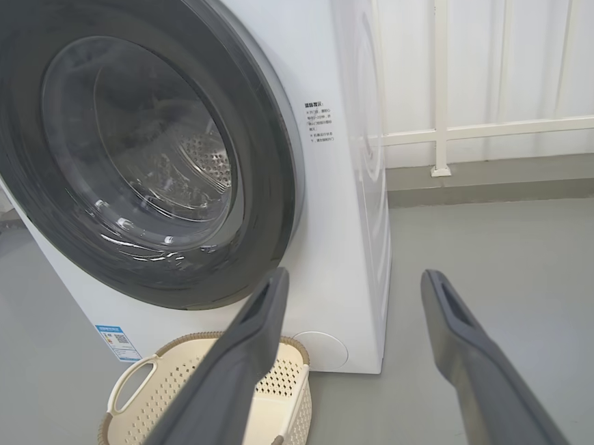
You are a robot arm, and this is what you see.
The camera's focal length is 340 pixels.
which is nearer, the machine at [356, 272] or the white railing at [521, 123] -> The machine
Distance of the spot at pixel [117, 256] from the lens? No need to be exact. -> 547 millimetres
Of the two, the spot at pixel [78, 347] and the spot at pixel [119, 141], which is closest to the camera? -> The spot at pixel [119, 141]
Please compute the straight-line distance between the white railing at [521, 123] and the machine at [356, 272]. No need to be exact. -> 949 millimetres
From the camera, how far is the spot at pixel [401, 216]? No need to be exact. -> 1133 millimetres
